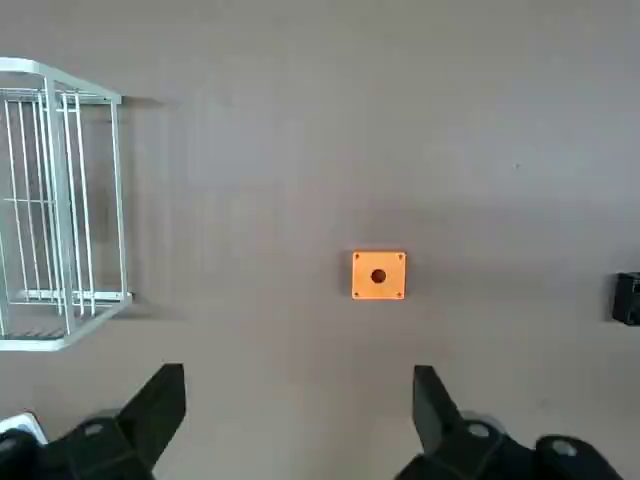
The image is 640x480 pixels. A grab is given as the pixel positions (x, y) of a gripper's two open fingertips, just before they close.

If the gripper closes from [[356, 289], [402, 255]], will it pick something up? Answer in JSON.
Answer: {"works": false, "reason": "too_narrow"}

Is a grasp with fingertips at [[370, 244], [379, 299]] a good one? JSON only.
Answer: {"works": true}

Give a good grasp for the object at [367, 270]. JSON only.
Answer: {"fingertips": [[376, 300], [377, 243]]}

